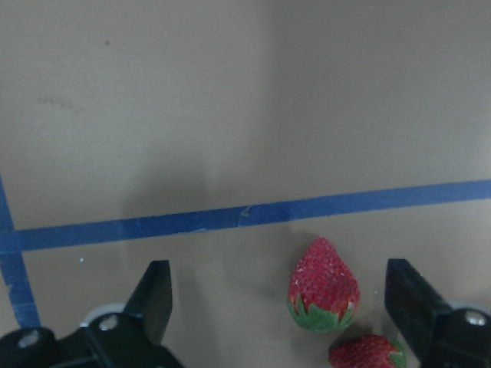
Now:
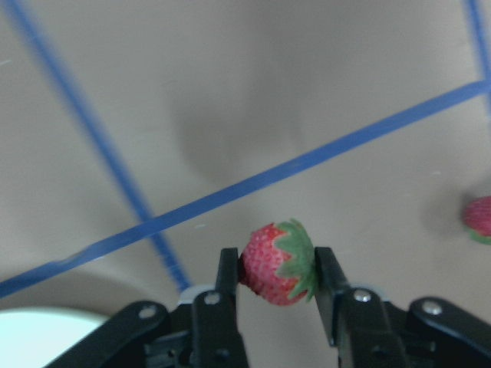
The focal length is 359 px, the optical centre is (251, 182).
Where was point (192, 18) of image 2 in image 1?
out of view
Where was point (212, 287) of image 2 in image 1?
on the gripper
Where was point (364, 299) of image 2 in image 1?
on the gripper
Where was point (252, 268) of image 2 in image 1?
moved
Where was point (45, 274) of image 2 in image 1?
out of view
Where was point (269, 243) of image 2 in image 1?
moved
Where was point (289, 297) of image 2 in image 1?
moved
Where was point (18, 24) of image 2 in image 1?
out of view
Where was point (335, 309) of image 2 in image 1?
on the gripper
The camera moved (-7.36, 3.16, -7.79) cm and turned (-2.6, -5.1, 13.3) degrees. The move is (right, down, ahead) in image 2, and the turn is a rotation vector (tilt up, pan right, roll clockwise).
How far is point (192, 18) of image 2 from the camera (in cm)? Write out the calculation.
In image 1: out of view, so can't triangulate
Estimated depth ≈ 19.8 cm
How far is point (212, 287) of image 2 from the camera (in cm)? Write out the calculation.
In image 1: it moves with the camera, so can't triangulate
Estimated depth ≈ 12.2 cm
